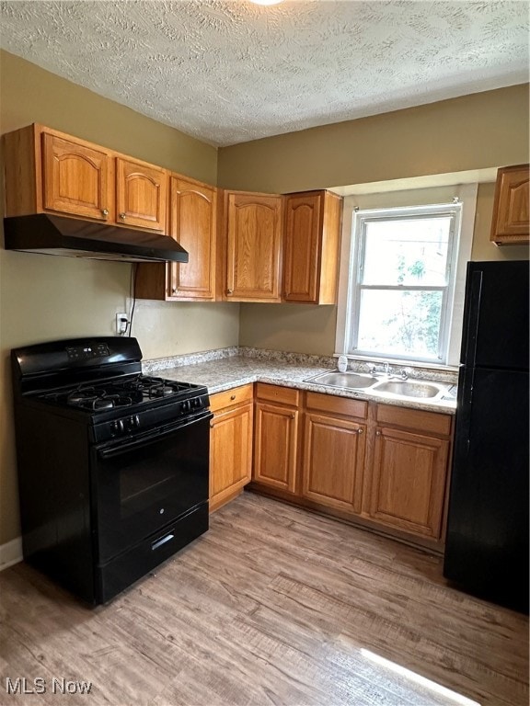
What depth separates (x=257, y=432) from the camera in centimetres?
301

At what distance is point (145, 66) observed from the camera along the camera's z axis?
2135mm

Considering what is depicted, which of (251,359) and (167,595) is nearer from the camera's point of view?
(167,595)

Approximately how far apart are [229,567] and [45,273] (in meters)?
1.91

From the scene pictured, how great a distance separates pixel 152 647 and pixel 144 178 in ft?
7.76

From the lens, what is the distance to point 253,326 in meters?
3.66

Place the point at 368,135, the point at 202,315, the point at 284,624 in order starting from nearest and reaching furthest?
the point at 284,624
the point at 368,135
the point at 202,315

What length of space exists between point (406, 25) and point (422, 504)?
94.1 inches

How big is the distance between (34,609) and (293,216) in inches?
111

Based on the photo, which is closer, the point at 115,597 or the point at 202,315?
the point at 115,597

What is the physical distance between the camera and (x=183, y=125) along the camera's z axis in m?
2.91

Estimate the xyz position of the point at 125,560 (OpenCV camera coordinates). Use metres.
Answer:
(-0.68, 1.02, 2.02)

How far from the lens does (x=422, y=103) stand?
249cm

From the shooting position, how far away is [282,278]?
3.14 m

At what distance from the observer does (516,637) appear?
6.13 ft

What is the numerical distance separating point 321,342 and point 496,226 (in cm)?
148

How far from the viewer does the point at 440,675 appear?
1672 mm

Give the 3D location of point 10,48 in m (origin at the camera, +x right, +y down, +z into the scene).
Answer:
(-1.22, -1.47, 1.99)

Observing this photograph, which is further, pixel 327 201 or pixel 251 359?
pixel 251 359

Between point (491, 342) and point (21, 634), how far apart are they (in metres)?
2.50

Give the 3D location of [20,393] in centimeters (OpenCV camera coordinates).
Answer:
(-125, 21, 211)

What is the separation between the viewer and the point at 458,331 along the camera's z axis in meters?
2.78

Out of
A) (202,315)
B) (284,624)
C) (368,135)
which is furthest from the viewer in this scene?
(202,315)
